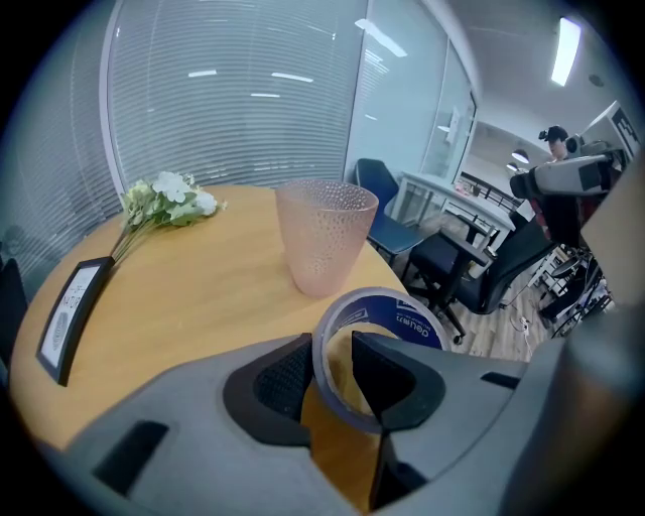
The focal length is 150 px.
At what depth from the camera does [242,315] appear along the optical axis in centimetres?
12.9

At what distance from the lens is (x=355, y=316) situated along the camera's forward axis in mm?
125

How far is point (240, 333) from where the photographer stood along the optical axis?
11.6 cm

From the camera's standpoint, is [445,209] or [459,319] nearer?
[459,319]

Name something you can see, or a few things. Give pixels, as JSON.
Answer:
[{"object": "pink glass cup", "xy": [323, 237]}]

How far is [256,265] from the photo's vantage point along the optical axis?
18.0 cm

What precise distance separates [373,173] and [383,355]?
1.024 metres

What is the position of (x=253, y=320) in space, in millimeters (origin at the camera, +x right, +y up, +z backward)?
(-67, -58, -127)

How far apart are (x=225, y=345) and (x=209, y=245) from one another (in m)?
0.160

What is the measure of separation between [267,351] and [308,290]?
7.5 centimetres

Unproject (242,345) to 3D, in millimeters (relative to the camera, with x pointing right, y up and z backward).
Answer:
(-70, -73, -109)

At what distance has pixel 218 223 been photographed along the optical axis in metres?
0.246

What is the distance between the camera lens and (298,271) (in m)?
0.129

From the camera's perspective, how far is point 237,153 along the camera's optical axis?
0.497 metres

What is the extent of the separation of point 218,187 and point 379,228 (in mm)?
892

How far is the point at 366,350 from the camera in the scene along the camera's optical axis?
88 mm

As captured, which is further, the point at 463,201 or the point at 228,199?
the point at 463,201

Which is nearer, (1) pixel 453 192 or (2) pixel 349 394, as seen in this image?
(2) pixel 349 394
